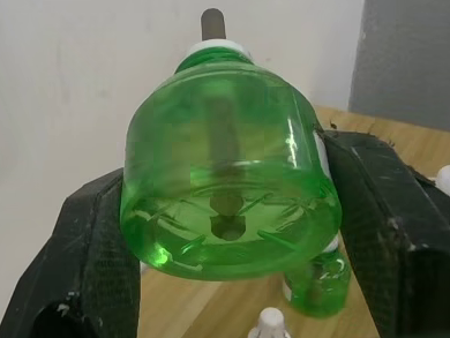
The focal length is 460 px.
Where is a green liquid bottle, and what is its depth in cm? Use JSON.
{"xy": [225, 182], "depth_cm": 7.7}
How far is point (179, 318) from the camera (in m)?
0.295
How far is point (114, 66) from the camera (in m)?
0.291
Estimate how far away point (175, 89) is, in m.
0.092
